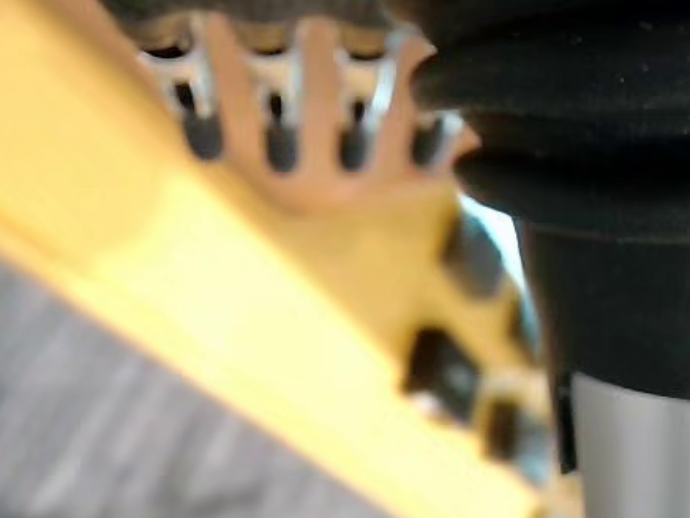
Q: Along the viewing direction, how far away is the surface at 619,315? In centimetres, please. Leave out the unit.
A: 6.4
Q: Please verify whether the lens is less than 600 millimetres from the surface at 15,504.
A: Yes.
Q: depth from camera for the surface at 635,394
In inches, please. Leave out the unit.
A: 2.7
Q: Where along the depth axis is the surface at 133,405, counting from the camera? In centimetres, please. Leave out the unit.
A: 51.9
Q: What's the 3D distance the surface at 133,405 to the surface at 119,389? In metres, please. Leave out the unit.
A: 0.025
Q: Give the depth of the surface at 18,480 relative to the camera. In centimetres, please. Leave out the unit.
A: 43.0
